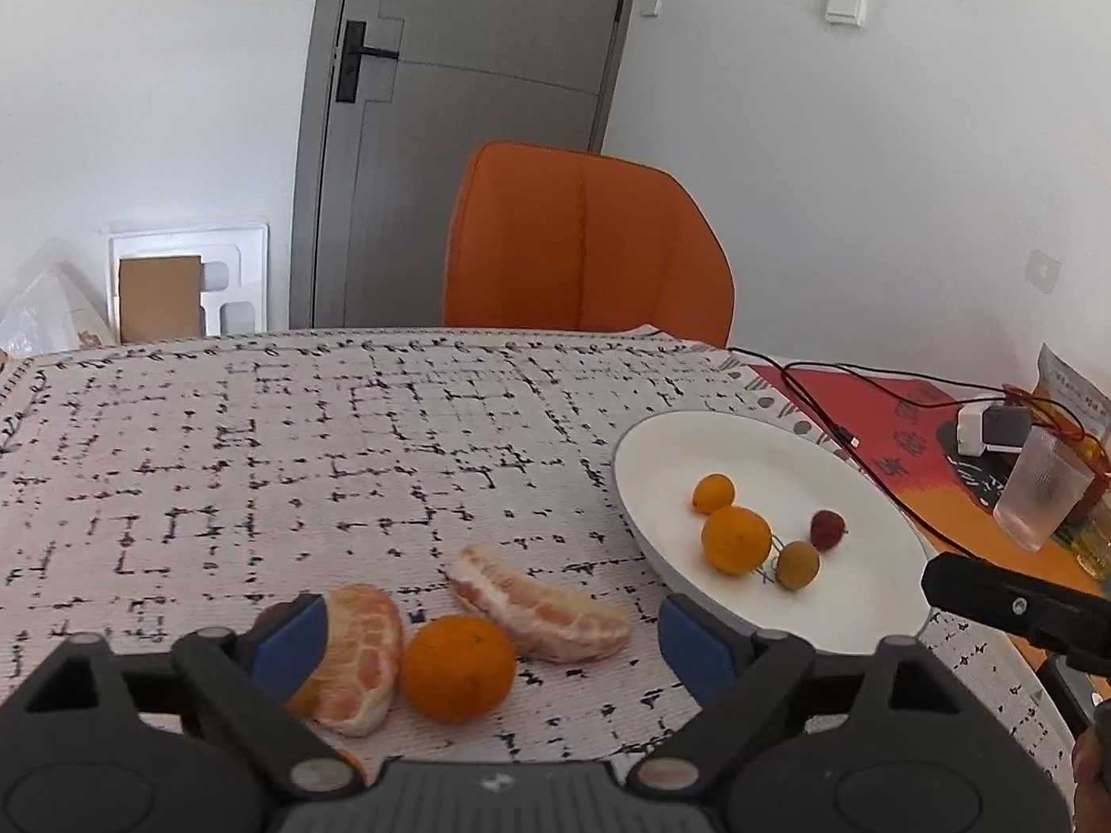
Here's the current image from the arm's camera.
Query: What's the depth of the white plate in this frame?
Result: ~294 millimeters
Query: What would you say the width of the small orange fruit at pixel [459, 665] is?
Result: ~41 millimeters
Query: Say which is more distant from the camera: the brown fruit at pixel [799, 557] or the small orange fruit at pixel [459, 665].
Result: the brown fruit
